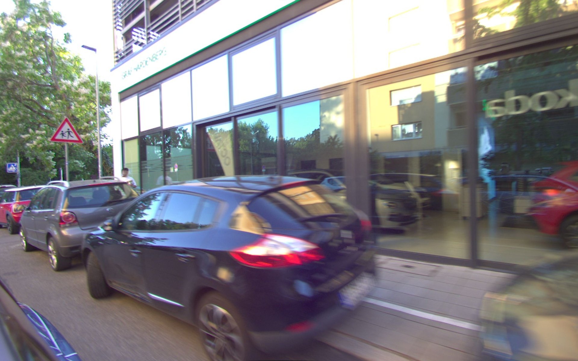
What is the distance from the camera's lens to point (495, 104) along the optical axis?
1871 cm

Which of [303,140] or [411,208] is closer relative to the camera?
[411,208]

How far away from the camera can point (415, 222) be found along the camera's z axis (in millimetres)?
4606

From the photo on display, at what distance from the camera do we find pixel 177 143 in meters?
48.5

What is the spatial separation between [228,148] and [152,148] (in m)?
40.7

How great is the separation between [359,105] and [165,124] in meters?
6.78

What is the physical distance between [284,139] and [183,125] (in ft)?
13.2

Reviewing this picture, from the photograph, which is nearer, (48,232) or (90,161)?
(48,232)

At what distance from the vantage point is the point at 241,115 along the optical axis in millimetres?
7417

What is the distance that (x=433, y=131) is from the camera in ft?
14.9

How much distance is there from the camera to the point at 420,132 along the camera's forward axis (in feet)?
15.3

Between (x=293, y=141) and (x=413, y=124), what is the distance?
10607mm

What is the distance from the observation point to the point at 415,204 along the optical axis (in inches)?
186

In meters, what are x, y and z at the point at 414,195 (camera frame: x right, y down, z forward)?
(2.05, 0.25, 4.75)

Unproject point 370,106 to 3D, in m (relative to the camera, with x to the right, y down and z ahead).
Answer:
(1.48, -1.23, 5.18)

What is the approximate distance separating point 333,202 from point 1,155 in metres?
22.6

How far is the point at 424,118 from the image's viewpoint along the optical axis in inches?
182

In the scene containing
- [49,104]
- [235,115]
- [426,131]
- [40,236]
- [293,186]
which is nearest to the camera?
[293,186]

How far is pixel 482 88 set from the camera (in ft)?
13.7

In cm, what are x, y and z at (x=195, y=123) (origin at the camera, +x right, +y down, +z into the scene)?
(-253, -155, 857)

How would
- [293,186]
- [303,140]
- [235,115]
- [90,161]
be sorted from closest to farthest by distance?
[293,186] → [235,115] → [303,140] → [90,161]

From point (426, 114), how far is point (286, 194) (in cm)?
323

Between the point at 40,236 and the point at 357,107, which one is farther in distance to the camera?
the point at 40,236
